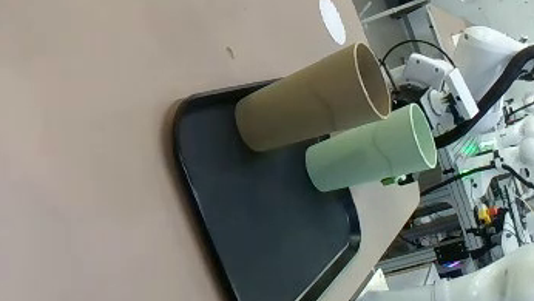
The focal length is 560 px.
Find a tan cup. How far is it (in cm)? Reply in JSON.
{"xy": [335, 94], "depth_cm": 55.2}
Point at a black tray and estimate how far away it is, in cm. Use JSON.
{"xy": [284, 236], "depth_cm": 64.2}
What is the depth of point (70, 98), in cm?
40.0
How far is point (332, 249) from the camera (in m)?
0.74
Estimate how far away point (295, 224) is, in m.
0.67
